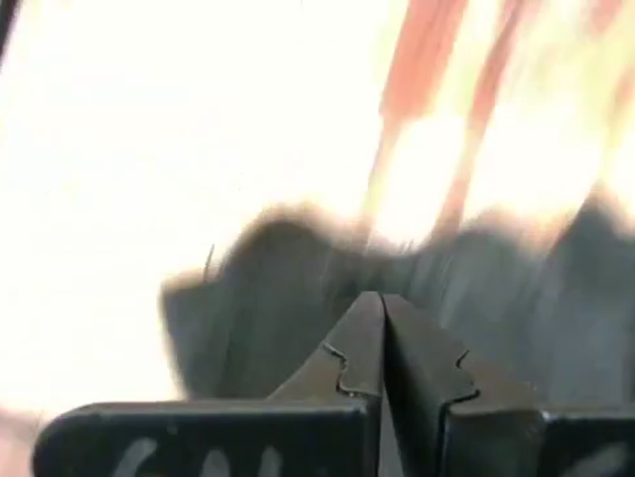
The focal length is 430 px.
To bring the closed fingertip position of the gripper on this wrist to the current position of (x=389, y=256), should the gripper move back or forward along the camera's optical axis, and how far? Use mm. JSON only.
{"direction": "forward", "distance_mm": 228}

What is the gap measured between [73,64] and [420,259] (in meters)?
0.33

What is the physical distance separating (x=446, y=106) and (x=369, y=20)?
9.6 centimetres

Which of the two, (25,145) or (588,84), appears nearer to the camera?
(588,84)

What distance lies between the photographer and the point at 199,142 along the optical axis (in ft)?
1.19

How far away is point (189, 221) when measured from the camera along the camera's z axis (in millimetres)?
357

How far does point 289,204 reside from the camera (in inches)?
13.74

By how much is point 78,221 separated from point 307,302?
0.20 meters

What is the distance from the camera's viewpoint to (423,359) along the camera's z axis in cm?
7.0

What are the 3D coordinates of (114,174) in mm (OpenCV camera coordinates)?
(-167, -53, 367)

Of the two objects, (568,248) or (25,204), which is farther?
(25,204)

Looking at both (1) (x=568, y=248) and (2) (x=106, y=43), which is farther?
(2) (x=106, y=43)

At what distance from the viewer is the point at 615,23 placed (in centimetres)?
32.8

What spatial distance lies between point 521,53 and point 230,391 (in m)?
0.36

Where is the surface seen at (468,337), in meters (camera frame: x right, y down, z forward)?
(0.119, 0.078, 0.328)

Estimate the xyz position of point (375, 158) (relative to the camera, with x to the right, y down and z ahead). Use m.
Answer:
(0.047, -0.064, 0.344)

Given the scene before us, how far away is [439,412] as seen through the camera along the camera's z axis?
0.201 ft

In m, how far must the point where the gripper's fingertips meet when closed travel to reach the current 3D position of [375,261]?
0.23

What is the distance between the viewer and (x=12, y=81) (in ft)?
1.25

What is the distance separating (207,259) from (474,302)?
8.50 inches

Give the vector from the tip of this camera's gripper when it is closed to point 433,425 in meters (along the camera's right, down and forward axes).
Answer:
(-0.001, 0.009, -0.044)

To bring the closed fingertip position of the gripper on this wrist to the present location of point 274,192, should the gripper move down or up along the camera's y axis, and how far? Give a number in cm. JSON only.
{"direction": "up", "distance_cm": 5.7}

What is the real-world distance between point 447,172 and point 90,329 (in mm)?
315

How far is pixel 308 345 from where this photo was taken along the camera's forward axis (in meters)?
0.34

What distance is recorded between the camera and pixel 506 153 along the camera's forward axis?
33.2 cm
